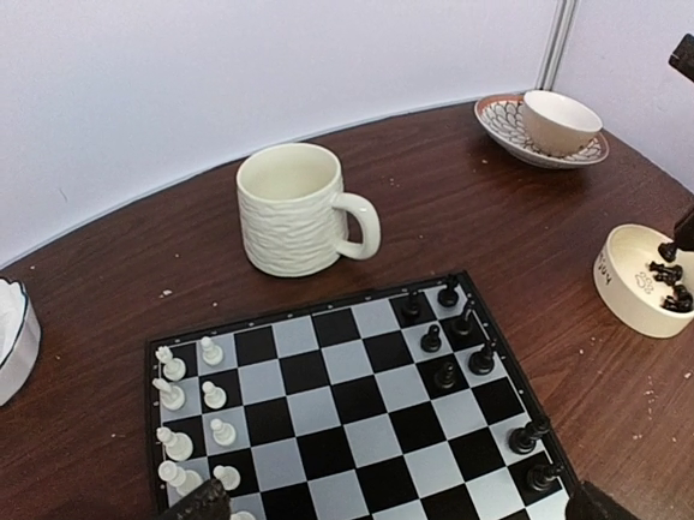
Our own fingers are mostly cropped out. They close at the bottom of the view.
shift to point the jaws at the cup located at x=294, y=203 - 8 centimeters left, 3 centimeters up.
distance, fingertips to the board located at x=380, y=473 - 16 centimeters.
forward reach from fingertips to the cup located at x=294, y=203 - 24 centimeters.
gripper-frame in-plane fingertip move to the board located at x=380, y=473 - 1 centimeter left, 11 centimeters down.
